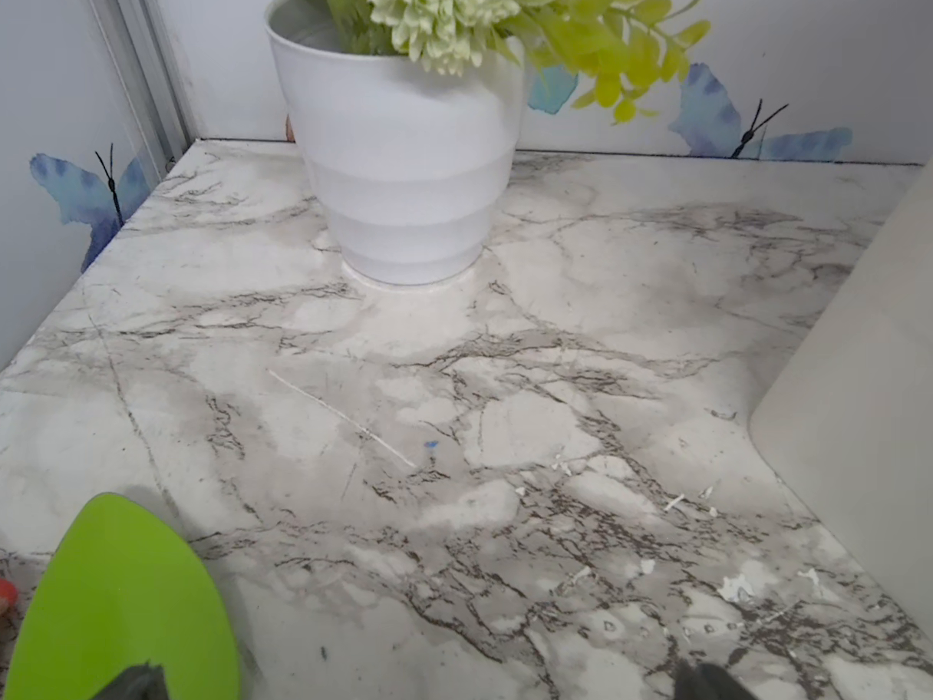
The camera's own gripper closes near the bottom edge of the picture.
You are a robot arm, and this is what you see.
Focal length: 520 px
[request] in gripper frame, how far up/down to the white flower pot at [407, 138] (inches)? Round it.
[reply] It's 3 in up.
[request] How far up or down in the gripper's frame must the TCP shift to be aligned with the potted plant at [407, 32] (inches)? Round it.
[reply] Move 4 in up.
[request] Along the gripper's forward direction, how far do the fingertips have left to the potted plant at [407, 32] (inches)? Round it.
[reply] 6 in forward.
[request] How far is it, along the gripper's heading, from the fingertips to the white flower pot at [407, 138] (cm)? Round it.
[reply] 18 cm or so.
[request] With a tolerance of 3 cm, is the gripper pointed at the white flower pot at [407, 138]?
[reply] No
